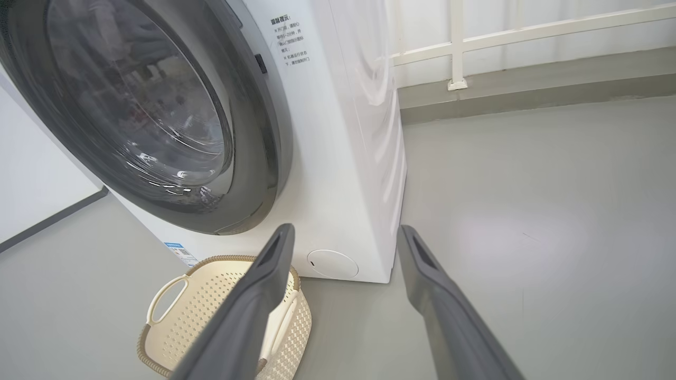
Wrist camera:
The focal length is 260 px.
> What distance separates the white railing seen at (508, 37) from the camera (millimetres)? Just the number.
859
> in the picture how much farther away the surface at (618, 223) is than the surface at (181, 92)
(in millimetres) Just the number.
119
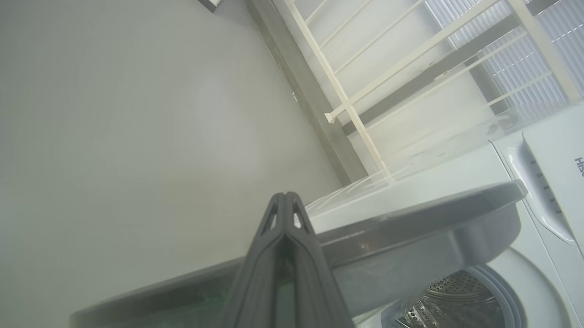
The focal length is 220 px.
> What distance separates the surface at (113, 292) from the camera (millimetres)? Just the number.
445
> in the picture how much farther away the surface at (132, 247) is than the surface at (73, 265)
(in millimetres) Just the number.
81
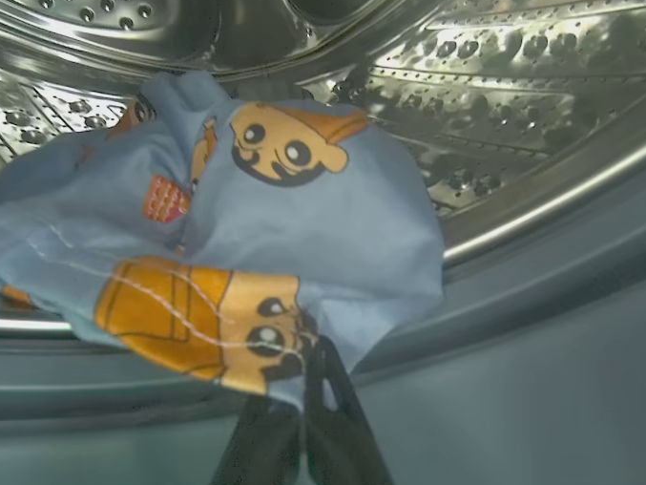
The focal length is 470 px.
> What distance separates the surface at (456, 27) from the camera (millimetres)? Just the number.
309
